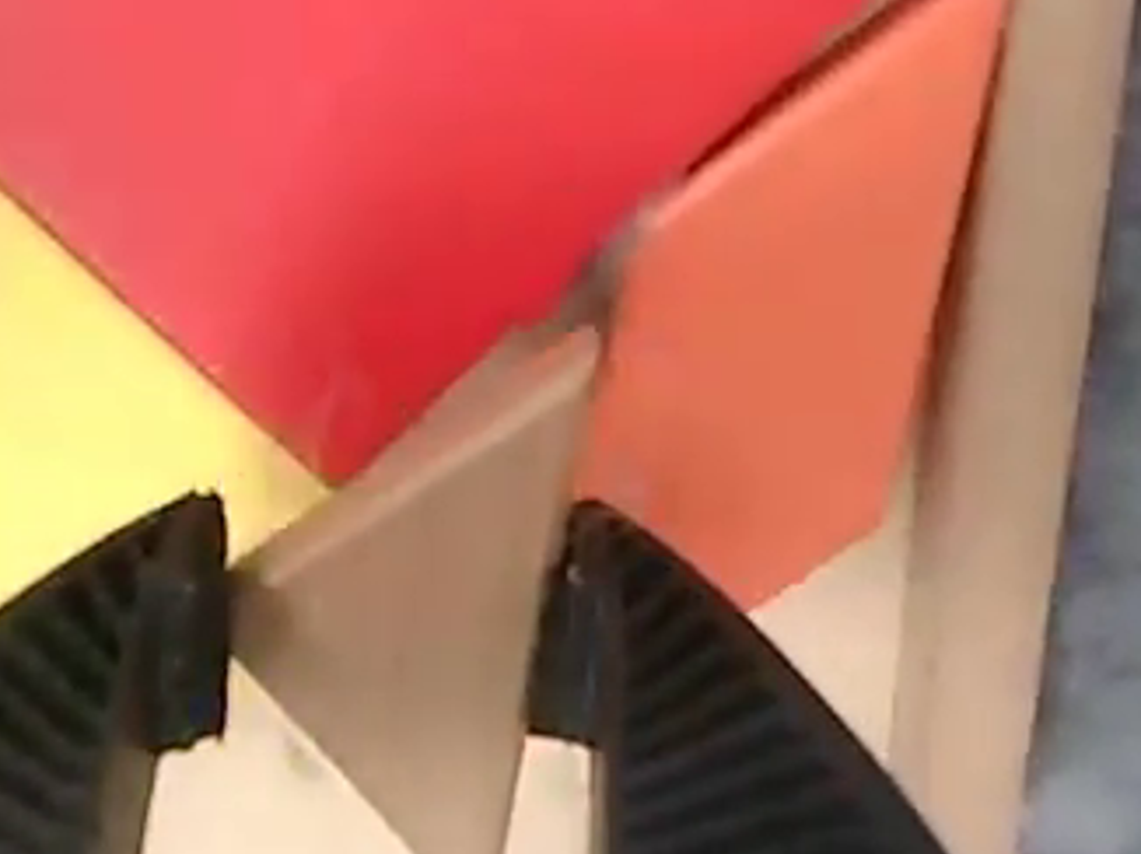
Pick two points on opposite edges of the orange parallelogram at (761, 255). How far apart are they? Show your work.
Real size ≈ 2.6 cm
Edge pixels: (634, 228), (939, 294)
Size in the image = √((939 − 634)² + (294 − 228)²) = 312 px
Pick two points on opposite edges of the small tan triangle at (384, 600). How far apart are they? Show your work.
Real size ≈ 2.4 cm
Edge pixels: (235, 572), (534, 628)
Size in the image = √((534 − 235)² + (628 − 572)²) = 304 px
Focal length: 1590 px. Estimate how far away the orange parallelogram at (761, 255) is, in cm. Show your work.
Depth = focal length × real size ÷ size in the image = 1590 × 2.6 ÷ 312 = 13.2 cm
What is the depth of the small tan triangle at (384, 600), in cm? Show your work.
Depth = focal length × real size ÷ size in the image = 1590 × 2.4 ÷ 304 = 12.6 cm
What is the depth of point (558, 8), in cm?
13.0
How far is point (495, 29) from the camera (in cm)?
13.0
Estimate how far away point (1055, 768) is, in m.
0.156
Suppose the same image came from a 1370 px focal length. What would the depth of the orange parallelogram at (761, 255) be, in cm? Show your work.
Depth = focal length × real size ÷ size in the image = 1370 × 2.6 ÷ 312 = 11.4 cm
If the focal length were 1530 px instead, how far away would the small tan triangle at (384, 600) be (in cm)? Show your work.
Depth = focal length × real size ÷ size in the image = 1530 × 2.4 ÷ 304 = 12.1 cm
